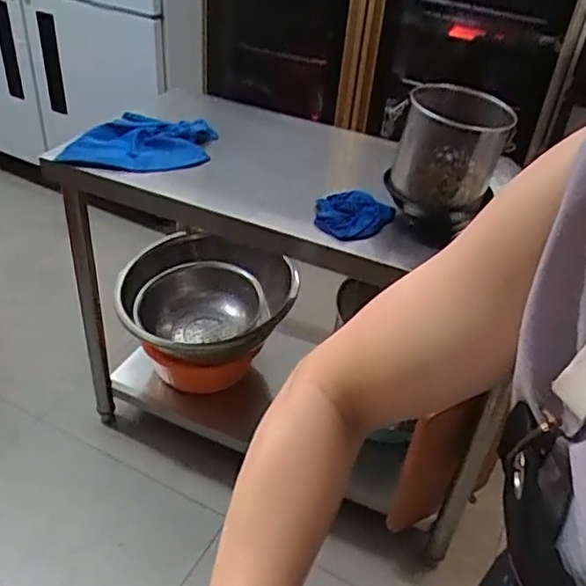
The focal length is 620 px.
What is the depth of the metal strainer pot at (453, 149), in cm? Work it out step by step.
Endpoints: (449, 83), (449, 212)
True span ≈ 22.6 cm
Span in the image = 212 - 83 = 129 px
Distance = focal length × true span / span in the image = 620 × 22.6 / 129 = 108.6 cm
